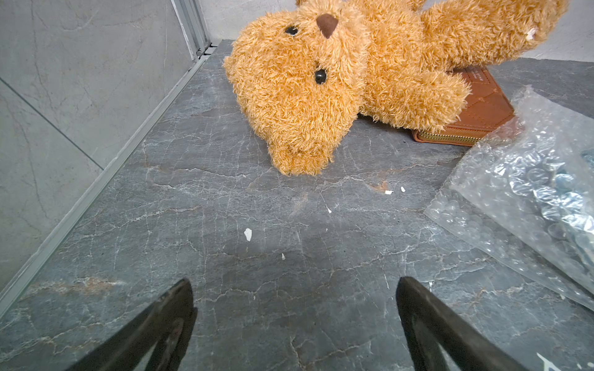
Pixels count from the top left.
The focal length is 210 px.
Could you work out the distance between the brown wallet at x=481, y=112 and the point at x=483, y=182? 103 mm
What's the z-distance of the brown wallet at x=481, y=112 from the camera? 212 mm
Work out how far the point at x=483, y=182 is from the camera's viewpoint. 154 mm
